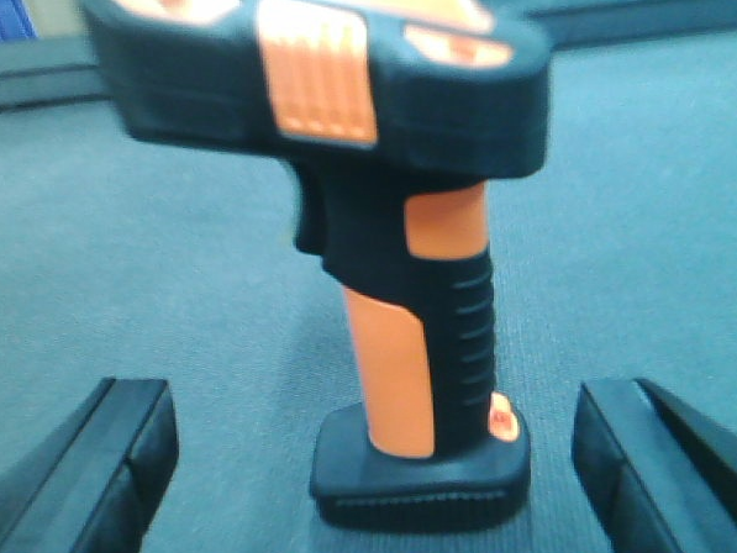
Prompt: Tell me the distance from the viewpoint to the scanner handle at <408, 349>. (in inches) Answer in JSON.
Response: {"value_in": 7}

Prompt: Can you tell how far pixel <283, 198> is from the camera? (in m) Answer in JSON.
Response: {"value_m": 0.47}

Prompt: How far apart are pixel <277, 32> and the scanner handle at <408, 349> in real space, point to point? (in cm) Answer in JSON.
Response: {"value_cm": 10}

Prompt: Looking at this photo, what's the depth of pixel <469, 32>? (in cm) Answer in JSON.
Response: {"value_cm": 13}

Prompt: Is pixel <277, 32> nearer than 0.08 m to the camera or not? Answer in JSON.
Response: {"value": false}

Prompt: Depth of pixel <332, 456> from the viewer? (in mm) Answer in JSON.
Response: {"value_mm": 223}

